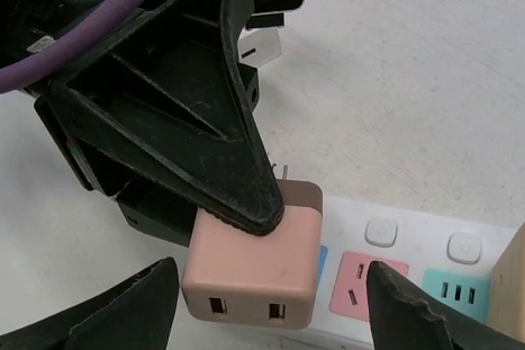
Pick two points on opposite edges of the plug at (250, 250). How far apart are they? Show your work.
True size ≈ 4.0 cm
Edge pixels: (190, 245), (318, 257)
Size in pixels = √((318 − 190)² + (257 − 245)²) = 129 px
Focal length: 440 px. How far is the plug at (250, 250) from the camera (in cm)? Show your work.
Depth = focal length × true size ÷ size in pixels = 440 × 4.0 ÷ 129 = 13.6 cm
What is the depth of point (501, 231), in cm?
22.3
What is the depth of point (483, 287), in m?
0.211
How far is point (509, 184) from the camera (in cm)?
26.7
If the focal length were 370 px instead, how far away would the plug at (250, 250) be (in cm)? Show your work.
Depth = focal length × true size ÷ size in pixels = 370 × 4.0 ÷ 129 = 11.5 cm
